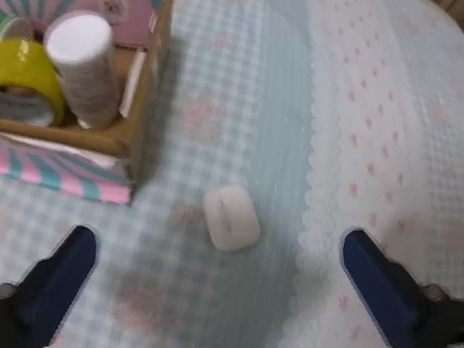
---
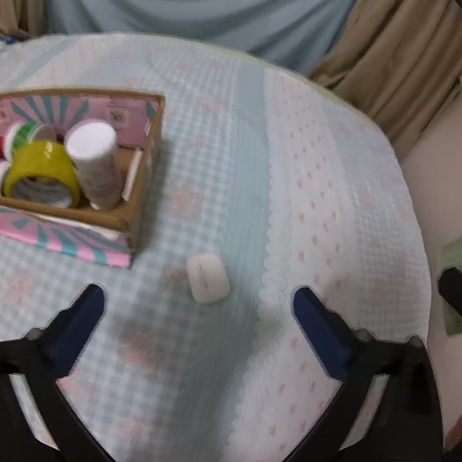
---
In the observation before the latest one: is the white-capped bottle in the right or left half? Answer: left
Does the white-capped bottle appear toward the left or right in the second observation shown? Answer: left
